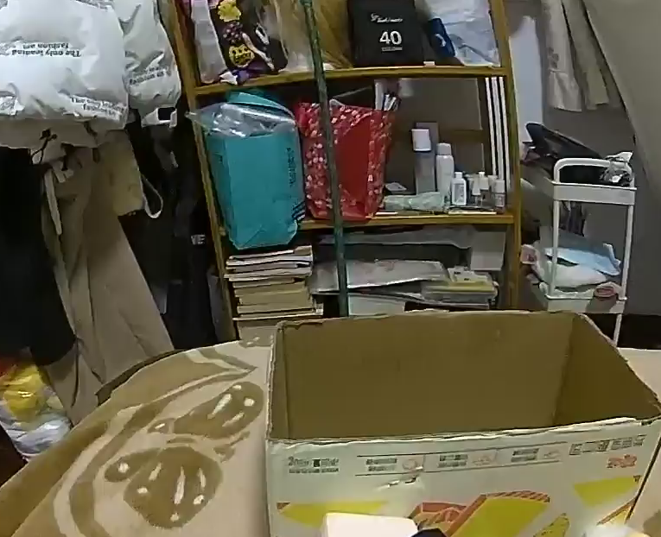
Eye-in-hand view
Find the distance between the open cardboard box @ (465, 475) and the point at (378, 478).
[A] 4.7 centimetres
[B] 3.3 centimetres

[A]

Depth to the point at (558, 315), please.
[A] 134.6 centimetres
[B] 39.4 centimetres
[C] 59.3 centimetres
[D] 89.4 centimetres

[B]

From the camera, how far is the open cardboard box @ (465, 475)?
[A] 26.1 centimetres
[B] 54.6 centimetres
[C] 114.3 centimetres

[A]

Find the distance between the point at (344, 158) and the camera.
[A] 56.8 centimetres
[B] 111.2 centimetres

[B]

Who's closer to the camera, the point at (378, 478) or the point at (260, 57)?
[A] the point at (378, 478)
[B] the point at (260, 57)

[A]

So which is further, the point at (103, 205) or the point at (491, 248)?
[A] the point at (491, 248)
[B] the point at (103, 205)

[A]

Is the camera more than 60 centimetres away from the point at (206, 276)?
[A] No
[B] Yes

[B]

